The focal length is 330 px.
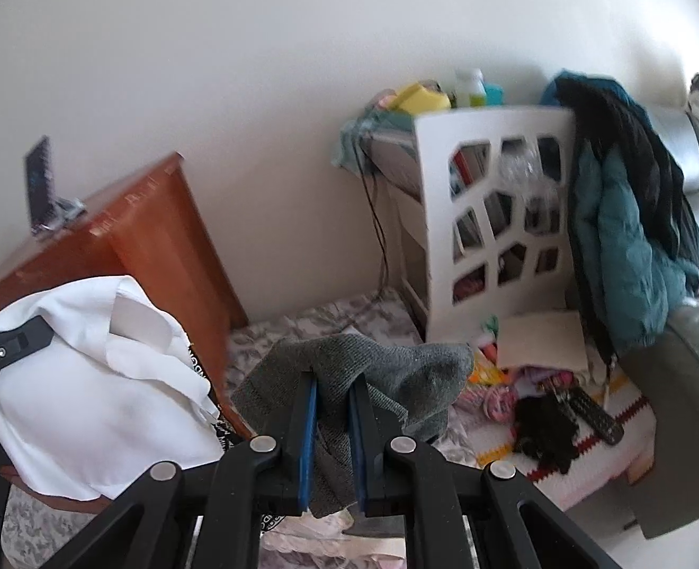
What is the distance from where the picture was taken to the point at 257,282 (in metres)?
0.821

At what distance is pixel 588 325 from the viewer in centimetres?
47.2

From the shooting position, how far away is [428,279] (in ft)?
1.831

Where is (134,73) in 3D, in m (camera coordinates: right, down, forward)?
(-0.446, -0.460, 0.474)

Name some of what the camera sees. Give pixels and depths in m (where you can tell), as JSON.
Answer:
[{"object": "white lattice shelf", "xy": [496, 218], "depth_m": 0.554}, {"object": "teal jacket", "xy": [624, 239]}, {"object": "sofa", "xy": [693, 346]}, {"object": "remote", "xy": [592, 414], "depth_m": 0.451}]

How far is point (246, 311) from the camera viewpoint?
2.830 feet

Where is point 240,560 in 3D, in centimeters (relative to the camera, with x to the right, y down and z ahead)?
(-1.8, 4.7, 3.9)

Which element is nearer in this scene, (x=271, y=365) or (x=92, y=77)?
(x=271, y=365)

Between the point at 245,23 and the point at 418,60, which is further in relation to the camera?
the point at 418,60

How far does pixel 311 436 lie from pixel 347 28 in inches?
29.10

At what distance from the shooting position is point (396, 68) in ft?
1.977

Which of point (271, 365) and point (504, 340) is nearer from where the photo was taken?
point (271, 365)

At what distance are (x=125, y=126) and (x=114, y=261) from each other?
17.28 inches

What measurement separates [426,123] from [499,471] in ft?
1.500

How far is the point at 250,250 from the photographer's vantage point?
767mm

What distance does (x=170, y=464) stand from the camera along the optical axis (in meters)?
0.062

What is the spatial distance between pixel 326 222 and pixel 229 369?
0.426m

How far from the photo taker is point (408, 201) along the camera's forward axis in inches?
25.13
